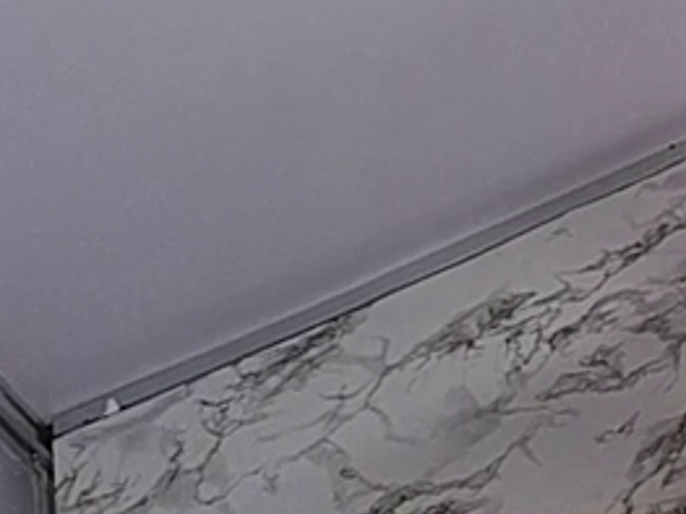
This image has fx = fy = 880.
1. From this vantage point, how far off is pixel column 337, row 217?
71.7 centimeters
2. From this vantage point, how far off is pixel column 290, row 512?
62.2 centimeters
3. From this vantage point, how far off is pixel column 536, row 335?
65.3 centimeters
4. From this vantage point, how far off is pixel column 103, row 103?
61.2 centimeters
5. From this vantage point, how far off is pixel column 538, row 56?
66.3 centimeters
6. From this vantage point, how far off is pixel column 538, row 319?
66.2 centimeters
